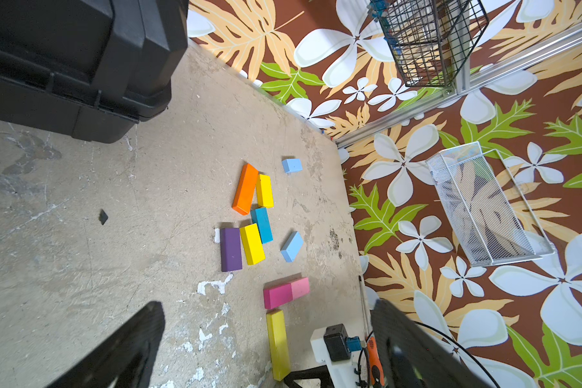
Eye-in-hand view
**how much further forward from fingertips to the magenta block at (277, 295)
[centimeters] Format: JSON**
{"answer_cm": 19.9}

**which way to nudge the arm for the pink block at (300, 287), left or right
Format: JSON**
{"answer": "right"}

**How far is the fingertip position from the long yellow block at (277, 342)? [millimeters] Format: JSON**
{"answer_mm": 315}

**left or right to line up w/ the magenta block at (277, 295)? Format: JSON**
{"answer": "right"}

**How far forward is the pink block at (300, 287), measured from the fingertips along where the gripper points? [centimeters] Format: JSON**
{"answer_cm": 24.0}

